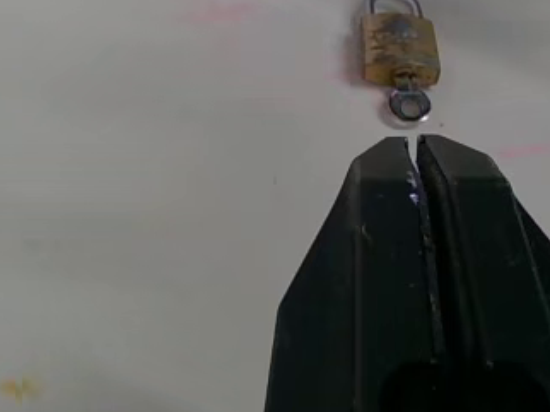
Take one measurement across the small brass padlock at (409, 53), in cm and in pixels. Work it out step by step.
Physical span ≈ 2.2 cm
Edges: (362, 53), (438, 53)
Span in the image = 438 - 362 = 76 px
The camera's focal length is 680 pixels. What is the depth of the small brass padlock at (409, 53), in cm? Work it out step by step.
Distance from the camera = focal length · physical span / span in the image = 680 · 2.2 / 76 = 19.7 cm
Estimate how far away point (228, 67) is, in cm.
19.2
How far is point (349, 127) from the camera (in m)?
0.18
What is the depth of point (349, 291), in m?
0.06
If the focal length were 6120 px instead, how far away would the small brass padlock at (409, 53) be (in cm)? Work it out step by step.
Distance from the camera = focal length · physical span / span in the image = 6120 · 2.2 / 76 = 177.2 cm
